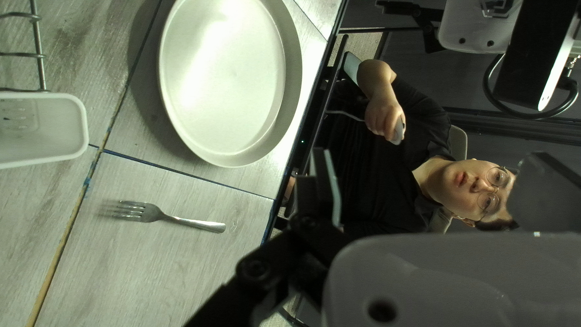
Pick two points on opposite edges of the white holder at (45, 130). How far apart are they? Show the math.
Physical size: about 4.5 cm
Opposite edges: (44, 91), (44, 162)
Size in the image = 162 - 91 = 71 px
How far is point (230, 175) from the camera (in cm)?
48.8
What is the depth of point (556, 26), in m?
0.26
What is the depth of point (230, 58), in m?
0.44
